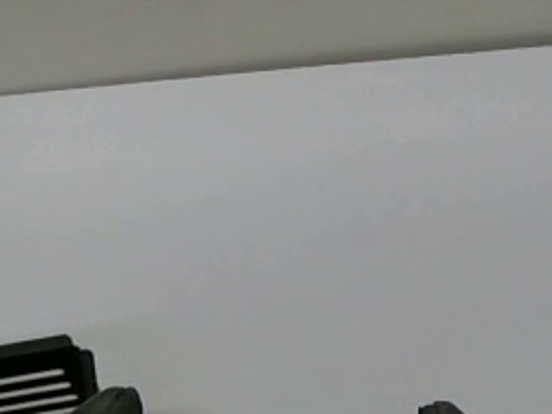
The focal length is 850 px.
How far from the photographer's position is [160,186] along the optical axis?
542 mm

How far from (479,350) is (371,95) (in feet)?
0.66

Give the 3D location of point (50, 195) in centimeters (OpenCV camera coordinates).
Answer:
(-14.0, -0.6, 54.0)

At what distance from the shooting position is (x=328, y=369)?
0.46m

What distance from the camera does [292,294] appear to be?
19.29 inches

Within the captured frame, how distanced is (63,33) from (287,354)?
10.07 inches

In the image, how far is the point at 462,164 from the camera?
0.55m

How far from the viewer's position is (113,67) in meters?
0.59

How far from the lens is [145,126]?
57.4 centimetres

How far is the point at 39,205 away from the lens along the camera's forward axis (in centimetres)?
53.6

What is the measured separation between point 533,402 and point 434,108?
218mm

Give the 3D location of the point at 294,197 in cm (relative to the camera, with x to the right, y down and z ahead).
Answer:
(1.2, -0.5, 53.4)

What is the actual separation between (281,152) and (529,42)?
201 mm

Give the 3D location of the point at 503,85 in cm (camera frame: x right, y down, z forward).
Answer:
(15.6, -8.2, 58.8)

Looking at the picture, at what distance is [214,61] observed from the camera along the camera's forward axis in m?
0.59

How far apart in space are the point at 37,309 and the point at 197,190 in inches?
4.82

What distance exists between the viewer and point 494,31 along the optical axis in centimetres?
60.0

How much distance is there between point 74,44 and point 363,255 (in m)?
0.23
